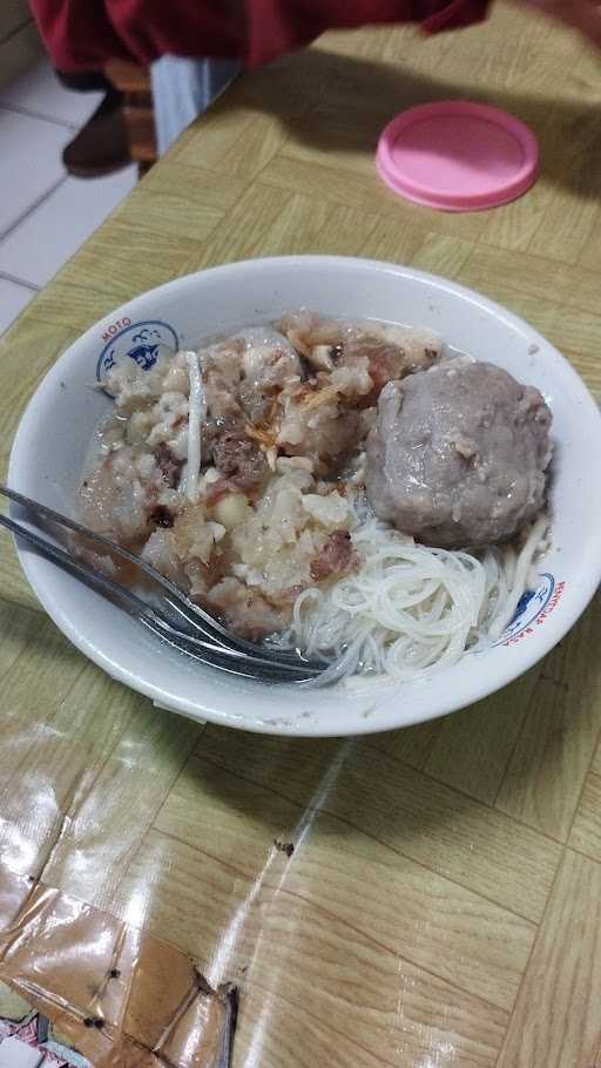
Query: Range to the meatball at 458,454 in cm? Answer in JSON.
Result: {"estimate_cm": 34.7}
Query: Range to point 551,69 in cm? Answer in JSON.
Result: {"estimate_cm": 56.4}
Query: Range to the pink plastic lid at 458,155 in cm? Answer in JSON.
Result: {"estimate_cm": 51.3}
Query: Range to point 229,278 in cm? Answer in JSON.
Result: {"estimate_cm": 39.7}
